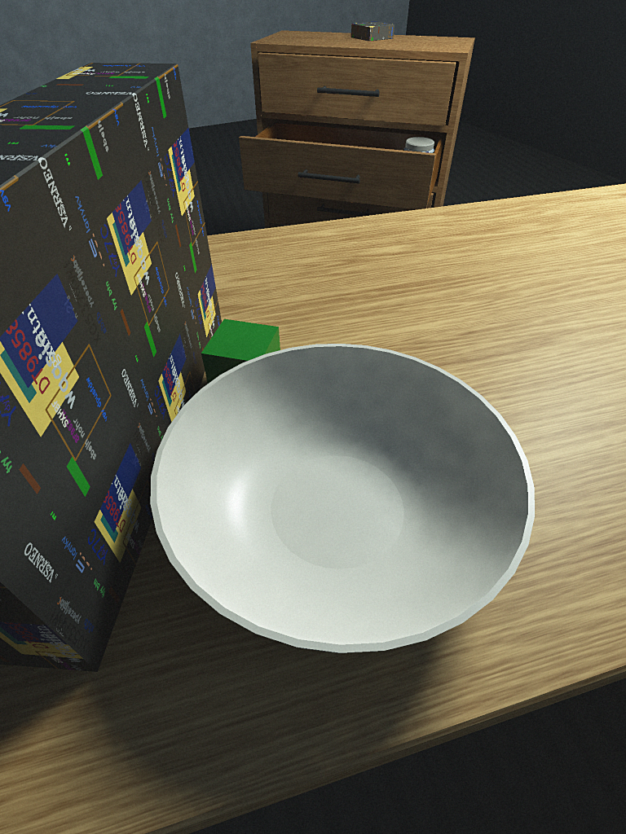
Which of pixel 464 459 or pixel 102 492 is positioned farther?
pixel 464 459

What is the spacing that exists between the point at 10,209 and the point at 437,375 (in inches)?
9.20

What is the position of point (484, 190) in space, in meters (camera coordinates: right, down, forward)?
(0.887, -1.174, 2.427)

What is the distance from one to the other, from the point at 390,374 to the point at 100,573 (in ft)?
0.68

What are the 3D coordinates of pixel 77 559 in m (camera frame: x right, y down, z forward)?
(-0.101, 0.061, 0.201)

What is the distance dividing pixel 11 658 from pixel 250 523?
12.8 cm

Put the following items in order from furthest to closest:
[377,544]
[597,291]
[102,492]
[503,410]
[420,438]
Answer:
[597,291] > [503,410] > [420,438] > [377,544] > [102,492]

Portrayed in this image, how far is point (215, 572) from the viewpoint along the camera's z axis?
0.23 m

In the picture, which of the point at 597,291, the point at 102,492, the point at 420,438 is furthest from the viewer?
the point at 597,291

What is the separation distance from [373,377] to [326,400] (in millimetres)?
36

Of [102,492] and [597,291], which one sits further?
[597,291]

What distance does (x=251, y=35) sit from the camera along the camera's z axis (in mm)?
3063

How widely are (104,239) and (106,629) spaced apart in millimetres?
185

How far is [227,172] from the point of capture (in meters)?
2.63

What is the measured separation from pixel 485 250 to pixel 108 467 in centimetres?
46.4

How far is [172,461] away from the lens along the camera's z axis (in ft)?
0.85

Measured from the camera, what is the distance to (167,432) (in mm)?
261

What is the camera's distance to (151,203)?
258 mm

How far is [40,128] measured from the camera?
19.1 cm

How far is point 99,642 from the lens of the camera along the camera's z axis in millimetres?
223

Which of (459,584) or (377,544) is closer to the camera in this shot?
(459,584)

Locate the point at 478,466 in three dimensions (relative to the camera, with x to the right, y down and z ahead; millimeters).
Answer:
(97, 29, 274)

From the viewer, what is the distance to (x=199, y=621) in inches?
9.45
